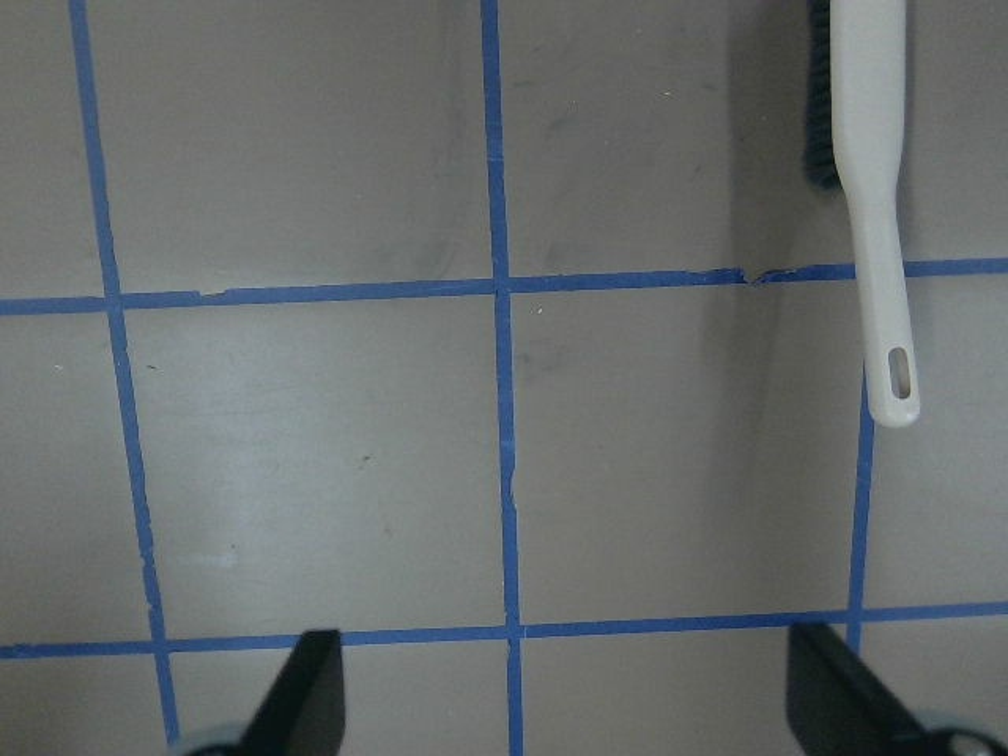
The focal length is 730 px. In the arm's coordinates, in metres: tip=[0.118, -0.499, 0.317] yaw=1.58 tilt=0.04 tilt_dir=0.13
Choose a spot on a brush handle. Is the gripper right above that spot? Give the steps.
Brush handle: at (867, 27)
Going straight down, the gripper lands at: (525, 404)
Offset right in the image: about 0.184 m
Offset up in the image: about 0.211 m
Image right, in the arm's axes = (cos(yaw), sin(yaw)) = (cos(1.58), sin(1.58)) = (-0.009, 1.000)
Image up, in the arm's axes = (-sin(yaw), cos(yaw)) = (-1.000, -0.009)
Move = offset right * image right + offset up * image up = 0.184 * (-0.009, 1.000) + 0.211 * (-1.000, -0.009) = (-0.213, 0.182) m
New position = tip + move = (0.118, -0.499) + (-0.213, 0.182) = (-0.095, -0.317) m
Length of the move = sqrt((-0.213)^2 + 0.182^2) = 0.280 m
Lined up (within 0.02 m)? 0.280 >= 0.02, so no
